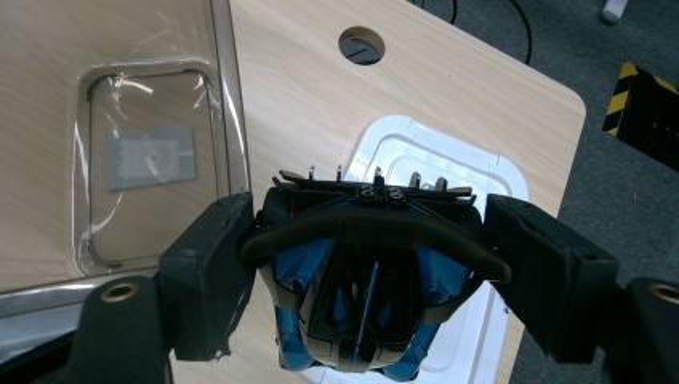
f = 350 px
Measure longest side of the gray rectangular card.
Approximately 2.8 inches.
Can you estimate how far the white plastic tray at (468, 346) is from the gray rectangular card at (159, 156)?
It comes to 11.8 inches.
